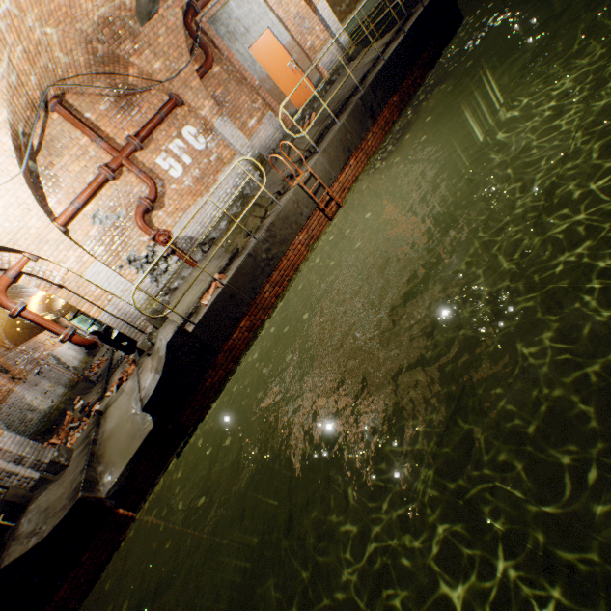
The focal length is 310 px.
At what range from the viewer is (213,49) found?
8.27m

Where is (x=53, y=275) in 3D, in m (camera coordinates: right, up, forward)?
(-5.51, 0.66, 6.78)

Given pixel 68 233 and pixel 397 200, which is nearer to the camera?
pixel 68 233

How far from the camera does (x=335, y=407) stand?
8152 mm

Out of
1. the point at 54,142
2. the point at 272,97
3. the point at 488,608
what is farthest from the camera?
the point at 272,97

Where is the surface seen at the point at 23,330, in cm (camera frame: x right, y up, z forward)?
(-1383, -123, 1520)

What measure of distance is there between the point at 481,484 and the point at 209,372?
5.63 metres

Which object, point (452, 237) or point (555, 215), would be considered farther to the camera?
point (452, 237)

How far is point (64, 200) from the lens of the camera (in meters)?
6.89

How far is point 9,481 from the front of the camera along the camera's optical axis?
662 cm

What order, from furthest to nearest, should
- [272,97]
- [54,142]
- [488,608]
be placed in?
[272,97]
[54,142]
[488,608]

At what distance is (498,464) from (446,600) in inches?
95.2

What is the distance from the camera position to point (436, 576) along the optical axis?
5.46 metres

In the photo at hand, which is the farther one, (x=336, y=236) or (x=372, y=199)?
(x=372, y=199)

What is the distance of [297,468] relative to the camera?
25.2ft

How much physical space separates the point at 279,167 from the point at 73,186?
5042 mm

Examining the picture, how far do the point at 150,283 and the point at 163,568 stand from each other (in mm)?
6156

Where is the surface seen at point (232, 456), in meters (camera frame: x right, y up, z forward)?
(-1.66, -3.41, 7.02)

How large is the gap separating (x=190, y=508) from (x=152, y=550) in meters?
0.92

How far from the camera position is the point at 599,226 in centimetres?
707

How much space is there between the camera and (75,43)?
573cm

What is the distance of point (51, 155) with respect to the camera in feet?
22.1

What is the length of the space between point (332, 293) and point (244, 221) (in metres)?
3.00
